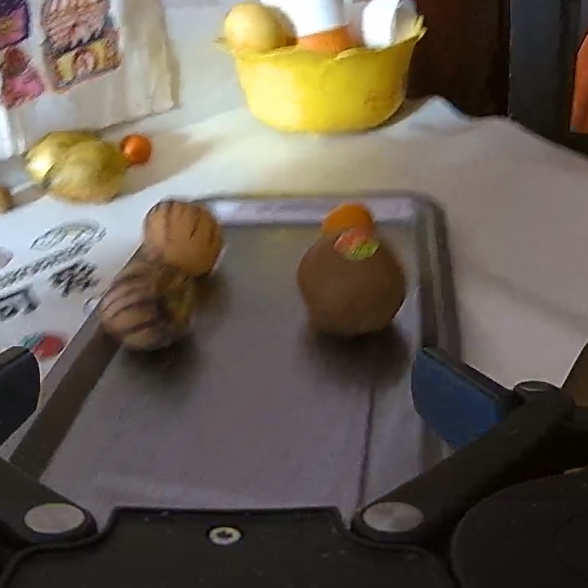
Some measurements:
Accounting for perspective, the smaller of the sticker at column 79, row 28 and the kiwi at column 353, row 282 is the kiwi.
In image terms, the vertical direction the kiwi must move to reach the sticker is up.
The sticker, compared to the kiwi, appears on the left side in the image.
